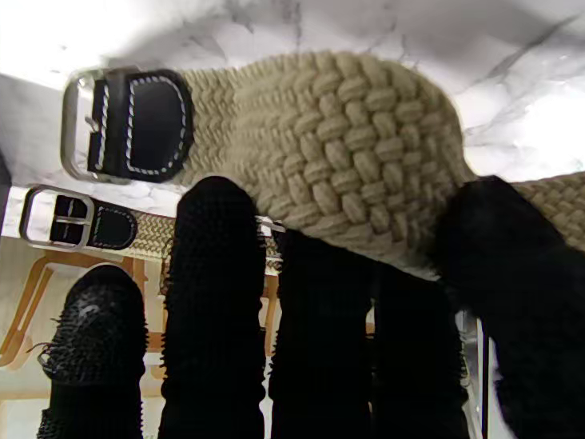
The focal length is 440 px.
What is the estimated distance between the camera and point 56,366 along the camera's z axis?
107 mm

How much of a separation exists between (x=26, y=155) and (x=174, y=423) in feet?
0.72

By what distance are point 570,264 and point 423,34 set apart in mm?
100

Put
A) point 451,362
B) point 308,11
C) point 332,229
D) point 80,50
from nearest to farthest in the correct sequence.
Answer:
point 332,229 → point 451,362 → point 308,11 → point 80,50

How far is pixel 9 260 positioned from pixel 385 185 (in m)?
0.64

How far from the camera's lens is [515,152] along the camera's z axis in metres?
0.21

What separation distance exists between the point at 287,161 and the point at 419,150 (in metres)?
0.03

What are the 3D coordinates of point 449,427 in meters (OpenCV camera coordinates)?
(0.039, 0.052, 0.104)

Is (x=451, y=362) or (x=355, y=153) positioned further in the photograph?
(x=451, y=362)

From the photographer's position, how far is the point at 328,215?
84 mm

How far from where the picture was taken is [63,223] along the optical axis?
0.31m

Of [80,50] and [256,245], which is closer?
[256,245]

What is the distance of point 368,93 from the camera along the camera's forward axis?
3.31 inches

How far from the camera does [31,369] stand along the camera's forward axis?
55.7 cm

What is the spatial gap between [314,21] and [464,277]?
0.10m

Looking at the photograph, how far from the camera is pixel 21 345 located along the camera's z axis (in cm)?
55.8

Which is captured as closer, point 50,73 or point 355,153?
point 355,153

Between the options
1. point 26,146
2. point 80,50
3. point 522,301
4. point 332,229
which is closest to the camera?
point 522,301

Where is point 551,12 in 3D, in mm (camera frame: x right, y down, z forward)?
(74, -59, 128)

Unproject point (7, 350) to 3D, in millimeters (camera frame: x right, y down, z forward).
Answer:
(-363, 167, 546)

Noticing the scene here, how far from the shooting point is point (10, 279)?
0.57 metres

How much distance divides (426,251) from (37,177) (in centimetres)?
27.6

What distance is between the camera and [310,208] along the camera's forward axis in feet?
0.28
